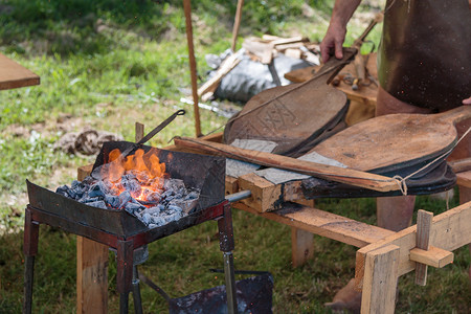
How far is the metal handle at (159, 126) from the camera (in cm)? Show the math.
Endpoints: (137, 144), (184, 109)
Actual span ~ 21.0 cm
Span in the image = sqrt((184 - 137)**2 + (144 - 109)**2) = 59 px
Focal length ~ 600 px
Depth = focal length * actual span / span in the image = 600 * 21.0 / 59 = 213.6 cm
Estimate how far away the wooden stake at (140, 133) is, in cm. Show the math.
Endpoints: (137, 121), (137, 142)
Actual span ~ 8.3 cm
Span in the image = 142 - 121 = 21 px
Depth = focal length * actual span / span in the image = 600 * 8.3 / 21 = 237.1 cm
